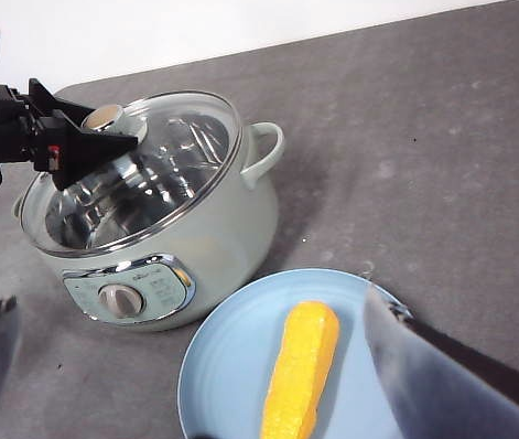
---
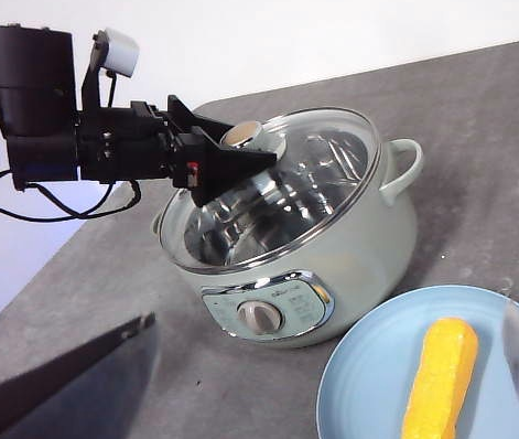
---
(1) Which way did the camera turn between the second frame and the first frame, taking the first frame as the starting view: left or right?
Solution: left
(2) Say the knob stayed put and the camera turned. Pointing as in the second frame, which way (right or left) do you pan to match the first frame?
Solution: right
